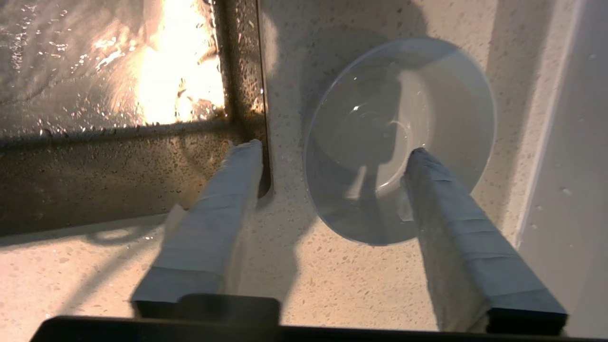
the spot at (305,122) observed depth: 22 cm
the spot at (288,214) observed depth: 23 cm
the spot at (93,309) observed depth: 22 cm
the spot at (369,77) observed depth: 22 cm
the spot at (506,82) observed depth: 25 cm
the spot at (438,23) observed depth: 23 cm
